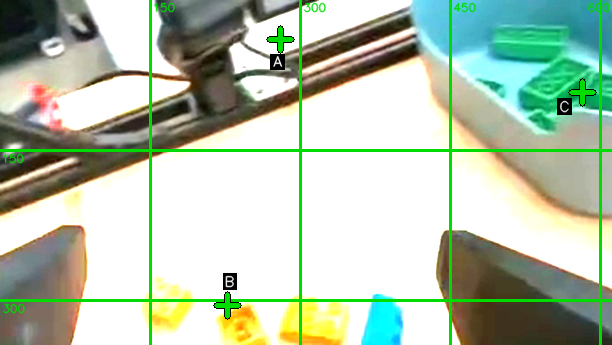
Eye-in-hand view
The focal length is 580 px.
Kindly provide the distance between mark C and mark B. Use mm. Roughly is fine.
368 millimeters

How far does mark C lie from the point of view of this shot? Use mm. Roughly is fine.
556 millimeters

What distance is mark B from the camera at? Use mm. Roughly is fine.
461 millimeters

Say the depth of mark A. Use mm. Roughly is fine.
715 millimeters

